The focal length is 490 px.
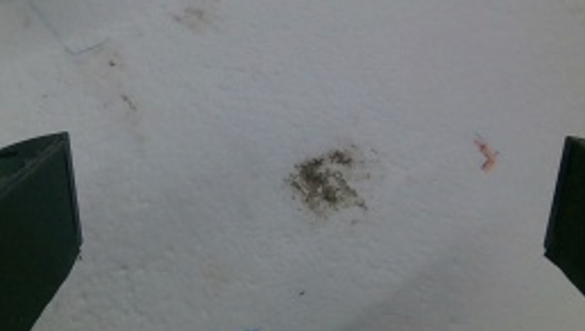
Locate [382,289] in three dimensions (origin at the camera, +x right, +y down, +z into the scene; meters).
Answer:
(0.024, 0.033, 0.137)

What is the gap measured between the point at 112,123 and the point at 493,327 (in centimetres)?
12.1

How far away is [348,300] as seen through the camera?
0.439 feet

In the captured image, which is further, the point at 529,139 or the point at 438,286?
the point at 529,139

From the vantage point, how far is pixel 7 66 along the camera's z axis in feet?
0.472

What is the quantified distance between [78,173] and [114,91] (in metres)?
0.029

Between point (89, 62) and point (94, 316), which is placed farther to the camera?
point (89, 62)

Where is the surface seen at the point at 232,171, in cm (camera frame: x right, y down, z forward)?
(-1.8, 0.1, 14.4)

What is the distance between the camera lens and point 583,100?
0.611 ft

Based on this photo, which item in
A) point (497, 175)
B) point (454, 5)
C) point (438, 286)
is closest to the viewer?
point (438, 286)

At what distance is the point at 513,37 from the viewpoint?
19.5 centimetres

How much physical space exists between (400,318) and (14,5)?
6.04 inches

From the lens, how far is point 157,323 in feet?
0.398

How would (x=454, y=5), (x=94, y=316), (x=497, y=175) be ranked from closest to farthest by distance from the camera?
1. (x=94, y=316)
2. (x=497, y=175)
3. (x=454, y=5)

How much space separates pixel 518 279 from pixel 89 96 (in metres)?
0.137

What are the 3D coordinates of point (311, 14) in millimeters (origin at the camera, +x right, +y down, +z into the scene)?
(7, -56, 179)

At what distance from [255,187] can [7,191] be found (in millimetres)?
81

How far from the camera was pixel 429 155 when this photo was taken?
161 millimetres

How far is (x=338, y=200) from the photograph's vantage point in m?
0.147

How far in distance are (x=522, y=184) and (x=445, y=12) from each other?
0.075m

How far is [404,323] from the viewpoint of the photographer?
0.441 ft

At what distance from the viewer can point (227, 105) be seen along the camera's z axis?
0.504ft

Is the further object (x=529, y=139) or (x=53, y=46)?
(x=529, y=139)
